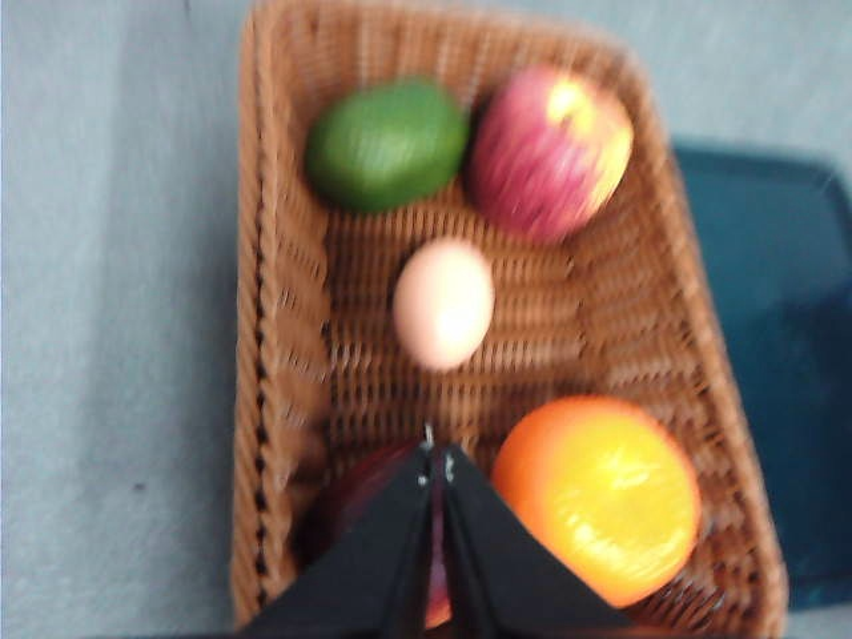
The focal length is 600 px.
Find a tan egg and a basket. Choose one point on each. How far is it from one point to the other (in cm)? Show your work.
Tan egg: pixel (442, 302), depth: about 24.8 cm
Basket: pixel (280, 333), depth: about 21.3 cm
Offset across the image: about 5.8 cm
Depth offset = 24.8 - 21.3 = 3.5 cm
Distance = sqrt(offset across the image^2 + depth offset^2) = sqrt(5.8^2 + 3.5^2) = 6.8 cm
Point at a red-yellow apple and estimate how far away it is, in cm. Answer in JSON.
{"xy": [549, 149], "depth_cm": 25.4}
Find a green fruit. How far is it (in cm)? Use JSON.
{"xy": [386, 143], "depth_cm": 25.1}
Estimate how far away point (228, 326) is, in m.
0.269
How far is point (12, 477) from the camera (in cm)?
22.8
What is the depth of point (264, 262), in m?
0.219
